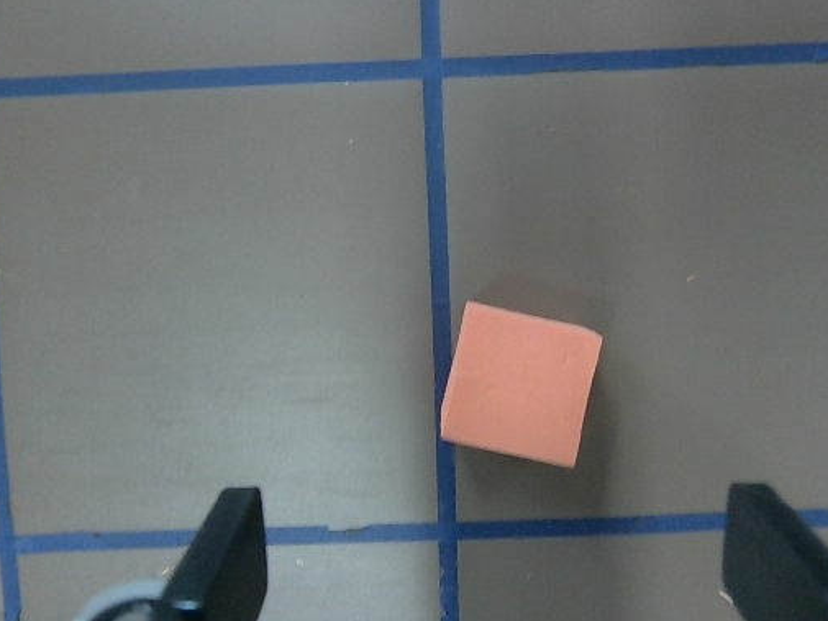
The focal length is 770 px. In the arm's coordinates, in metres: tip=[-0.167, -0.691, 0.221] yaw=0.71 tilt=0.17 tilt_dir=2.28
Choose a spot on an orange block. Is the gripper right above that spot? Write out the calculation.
Orange block: at (525, 369)
Spot straight below the gripper: (473, 388)
Error right in the image: about 0.023 m
Error up in the image: about 0.008 m
Image right, in the arm's axes = (cos(yaw), sin(yaw)) = (cos(0.71), sin(0.71)) = (0.758, 0.652)
Image up, in the arm's axes = (-sin(yaw), cos(yaw)) = (-0.652, 0.758)
Move = error right * image right + error up * image up = 0.023 * (0.758, 0.652) + 0.008 * (-0.652, 0.758) = (0.012, 0.021) m
Target = tip + move = (-0.167, -0.691) + (0.012, 0.021) = (-0.155, -0.670) m
Length of the move = sqrt(0.012^2 + 0.021^2) = 0.024 m
Lined up (within 0.02 m)? 0.024 >= 0.02, so no
